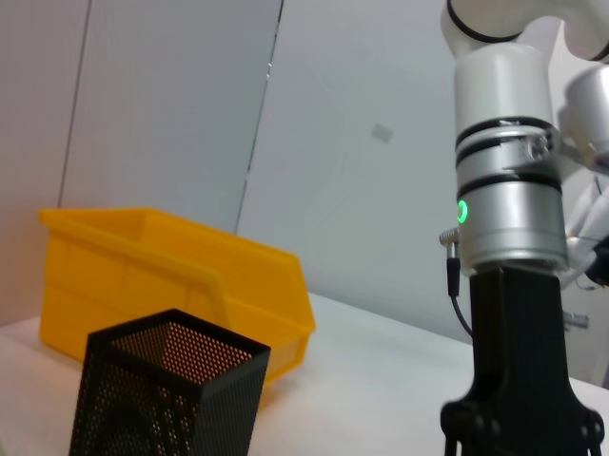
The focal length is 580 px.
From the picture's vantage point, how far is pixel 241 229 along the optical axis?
95.7cm

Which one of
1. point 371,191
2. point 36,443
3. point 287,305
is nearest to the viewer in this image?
point 36,443

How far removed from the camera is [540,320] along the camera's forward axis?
0.329 m

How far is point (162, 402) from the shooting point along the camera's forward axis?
0.929 feet

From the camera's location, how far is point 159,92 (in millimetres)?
669

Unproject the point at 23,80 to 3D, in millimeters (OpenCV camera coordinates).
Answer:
(-230, -126, 490)

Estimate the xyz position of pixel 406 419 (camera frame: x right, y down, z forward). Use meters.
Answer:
(0.101, 0.177, 0.544)

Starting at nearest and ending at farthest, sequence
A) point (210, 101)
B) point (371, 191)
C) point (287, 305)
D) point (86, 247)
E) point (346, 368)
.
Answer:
1. point (86, 247)
2. point (287, 305)
3. point (346, 368)
4. point (210, 101)
5. point (371, 191)

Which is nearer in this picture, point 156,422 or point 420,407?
point 156,422

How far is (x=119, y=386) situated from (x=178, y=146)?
0.481 metres

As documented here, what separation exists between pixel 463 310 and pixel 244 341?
59.6 cm

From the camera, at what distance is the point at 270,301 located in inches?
21.78

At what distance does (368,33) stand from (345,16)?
0.044 m

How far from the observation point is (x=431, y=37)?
847 mm

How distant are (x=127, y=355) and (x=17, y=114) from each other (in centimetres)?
30.2

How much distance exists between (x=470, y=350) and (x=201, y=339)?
543mm

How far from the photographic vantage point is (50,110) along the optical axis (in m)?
0.527

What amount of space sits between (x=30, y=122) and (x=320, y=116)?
48.3 centimetres

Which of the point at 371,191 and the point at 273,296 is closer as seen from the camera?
the point at 273,296

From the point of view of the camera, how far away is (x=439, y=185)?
0.862 meters

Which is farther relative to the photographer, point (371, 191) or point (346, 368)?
point (371, 191)

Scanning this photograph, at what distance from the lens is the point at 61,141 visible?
1.796 ft

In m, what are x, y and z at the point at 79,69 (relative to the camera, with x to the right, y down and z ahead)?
(-0.204, -0.150, 0.546)
